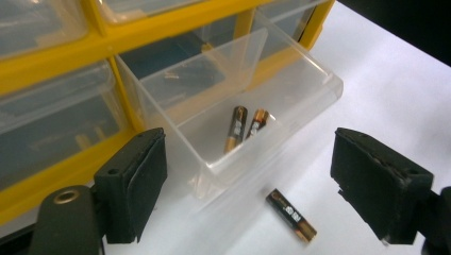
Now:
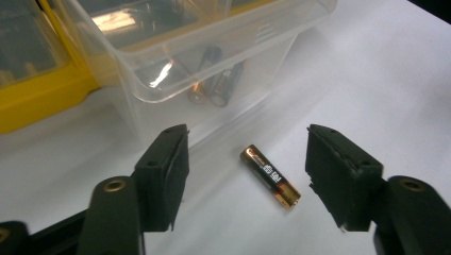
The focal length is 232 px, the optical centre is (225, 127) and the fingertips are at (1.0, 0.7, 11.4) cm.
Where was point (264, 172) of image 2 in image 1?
[286, 212]
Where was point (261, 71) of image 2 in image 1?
[279, 124]
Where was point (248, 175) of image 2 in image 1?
[272, 214]
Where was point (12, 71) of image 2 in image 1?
[86, 136]
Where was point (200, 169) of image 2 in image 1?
[233, 210]
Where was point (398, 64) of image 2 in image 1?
[395, 104]
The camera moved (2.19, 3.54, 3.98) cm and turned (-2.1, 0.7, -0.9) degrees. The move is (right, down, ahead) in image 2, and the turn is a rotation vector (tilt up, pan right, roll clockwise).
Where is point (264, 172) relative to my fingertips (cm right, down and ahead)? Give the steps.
Match in image 1: (286, 212)
Lens distortion: small
With the camera's turn undone = (286, 212) rotated by (2.1, -0.7, 0.9) degrees = (281, 203)
Shift in y = 203 − 172 = 31 px
Pixels from centre = 203 − 127 = 76 px
Depth = (focal length × move down − pixels from centre × move ahead) / shift = (232 × 3.54 − 76 × 3.98) / 31 = (821.28 − 302.48) / 31 = 518.8 / 31 = 16.7 cm
Right of the camera = (x − centre x) × depth / focal length = (264 − 225) × 16.7 / 232 = 2.8 cm
Down from the camera = (y − centre y) × depth / focal length = (172 − 127) × 16.7 / 232 = 3.2 cm
Offset = (right, down, depth) − fingertips = (2.8, 3.2, 16.7) − (1.0, 0.7, 11.4) = (1.8, 2.5, 5.3) cm
If I closed now, would that point be between the fingertips? no
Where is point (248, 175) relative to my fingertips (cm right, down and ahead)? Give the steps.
Match in image 1: (272, 214)
Lens distortion: small
With the camera's turn undone = (272, 214) rotated by (2.1, -0.7, 0.9) degrees = (267, 205)
Shift in y = 205 − 175 = 30 px
Pixels from centre = 205 − 127 = 78 px
Depth = (focal length × move down − pixels from centre × move ahead) / shift = (232 × 3.54 − 78 × 3.98) / 30 = (821.28 − 310.44) / 30 = 510.84 / 30 = 17.0 cm
Right of the camera = (x − centre x) × depth / focal length = (248 − 225) × 17.0 / 232 = 1.7 cm
Down from the camera = (y − centre y) × depth / focal length = (175 − 127) × 17.0 / 232 = 3.5 cm
Offset = (right, down, depth) − fingertips = (1.7, 3.5, 17.0) − (1.0, 0.7, 11.4) = (0.7, 2.8, 5.6) cm
If I closed now, would that point be between the fingertips? no
